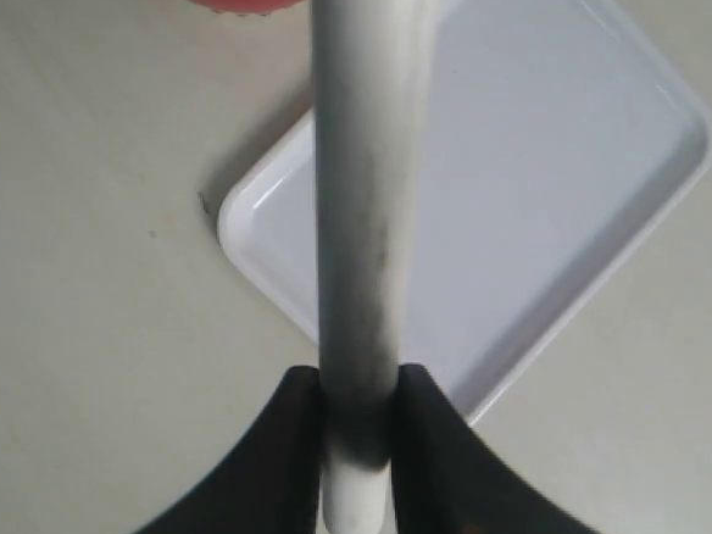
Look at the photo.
**What is the direct line distance between the tray near (548, 159) and the spot at (267, 412)? Tell me briefly.**
Between the tray near (548, 159) and the spot at (267, 412), the distance is 31.1 centimetres.

**What is the direct line distance between the spot at (404, 85) and the spot at (37, 457)? Tell me briefly.**
Between the spot at (404, 85) and the spot at (37, 457), the distance is 33.6 centimetres.

**What is the direct line distance between the spot at (710, 382) and the spot at (582, 418)? Tell me briefly.**
Between the spot at (710, 382) and the spot at (582, 418), the distance is 8.9 centimetres.

**What is the direct line distance between the spot at (522, 416) and the spot at (15, 502)? Tell me briefly.**
Between the spot at (522, 416) and the spot at (15, 502), the distance is 29.0 centimetres.

